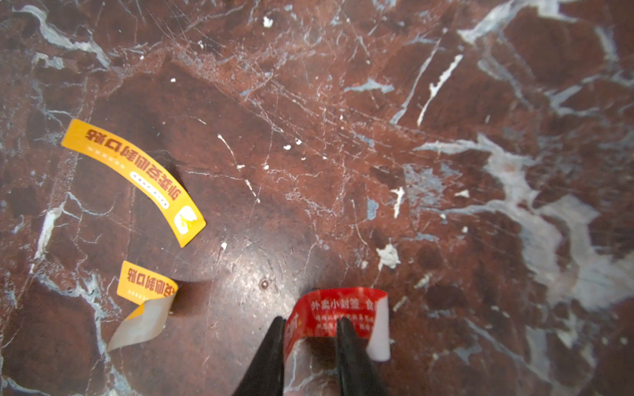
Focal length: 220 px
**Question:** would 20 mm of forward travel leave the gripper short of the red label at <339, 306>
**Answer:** no

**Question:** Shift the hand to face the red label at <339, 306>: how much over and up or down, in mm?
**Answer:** 12 mm to the right, then 3 mm up

